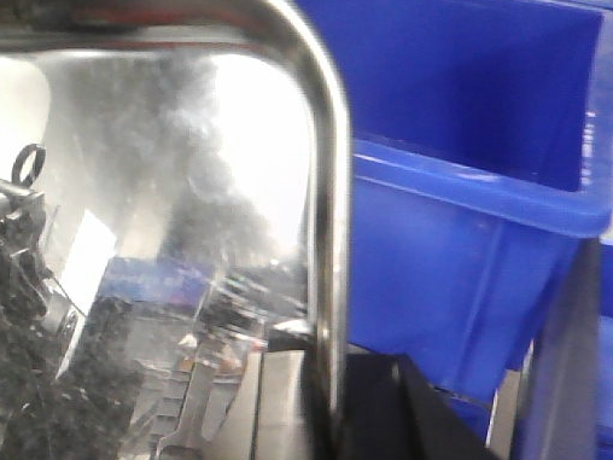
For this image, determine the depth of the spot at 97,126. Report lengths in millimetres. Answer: 168
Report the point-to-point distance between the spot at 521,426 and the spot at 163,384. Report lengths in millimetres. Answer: 270
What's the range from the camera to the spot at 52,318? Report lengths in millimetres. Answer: 176
